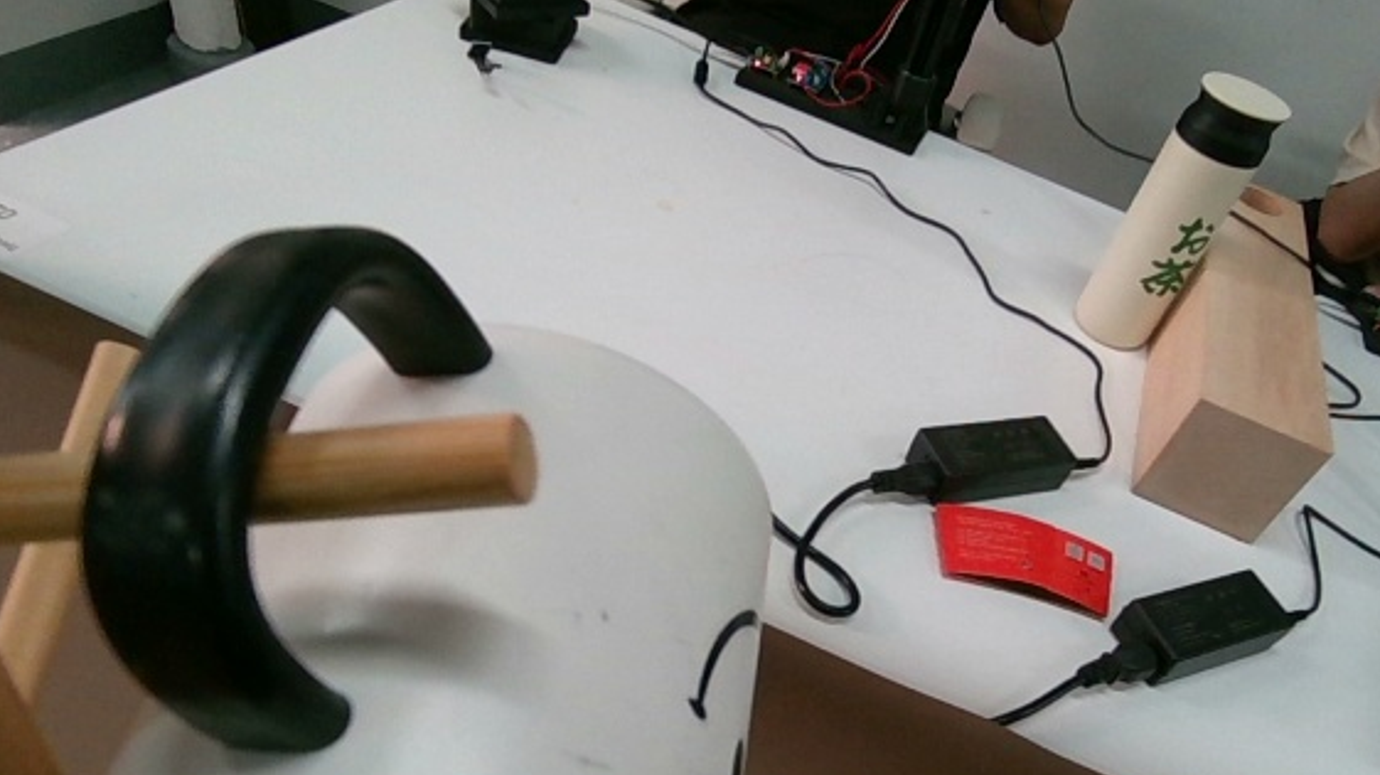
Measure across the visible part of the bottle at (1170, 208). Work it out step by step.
Real span ≈ 6.1 cm
Endpoints: (1141, 190), (1210, 232)
Apparent span = √((1210 − 1141)² + (232 − 190)²) = 81 px
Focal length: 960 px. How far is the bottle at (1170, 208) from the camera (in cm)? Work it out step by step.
Distance = focal length × real span ÷ apparent span = 960 × 6.1 ÷ 81 = 72.3 cm
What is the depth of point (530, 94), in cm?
83.7
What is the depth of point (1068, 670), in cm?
54.4
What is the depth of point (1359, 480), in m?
0.751
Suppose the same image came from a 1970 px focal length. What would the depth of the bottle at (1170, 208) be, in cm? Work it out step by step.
Distance = focal length × real span ÷ apparent span = 1970 × 6.1 ÷ 81 = 148.4 cm
